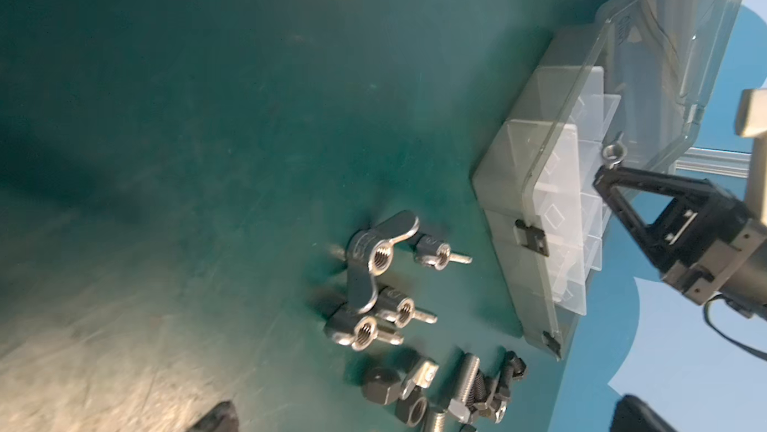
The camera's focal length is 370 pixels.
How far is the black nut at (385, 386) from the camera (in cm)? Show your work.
Physical span ~ 2.3 cm
Opposite edges: (362, 382), (401, 390)
Apparent span = sqrt((401 - 362)**2 + (390 - 382)**2) = 40 px
Depth = focal length * physical span / apparent span = 370 * 2.3 / 40 = 21.3 cm
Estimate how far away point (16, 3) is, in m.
0.09
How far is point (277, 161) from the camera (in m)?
0.15
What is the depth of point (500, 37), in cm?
26.8
